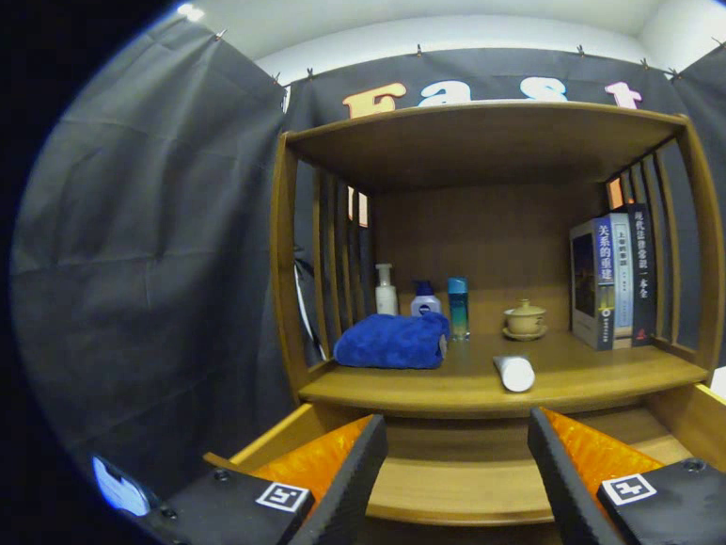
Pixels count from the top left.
Operator: camera to pixel 495,102 distance pls
Reply in plain English.
Robot: Seen from the camera, pixel 495,102 lies at a depth of 305mm.
Operator: What's the z-distance of pixel 518,405 from the camera? Reply in plain English.
Robot: Pixel 518,405 appears at a camera distance of 288mm.
Operator: Is the separation between pixel 480,144 and the camera under 700mm? Return a boolean.
Robot: true
Operator: At what distance from the camera does pixel 568,460 appear? Reply in plain English.
Robot: The depth of pixel 568,460 is 72mm.
Operator: Estimate the camera's range to pixel 326,283. Reply in plain English.
Robot: The depth of pixel 326,283 is 509mm.
Operator: How far is pixel 320,121 from where the picture was taken? Reply in plain English.
Robot: From the viewpoint of this photo, pixel 320,121 is 1289mm away.
Operator: How far apart, point to point, are pixel 320,121 and pixel 608,299? Reply in plain English.
Robot: distance from pixel 320,121 to pixel 608,299 is roughly 1398mm
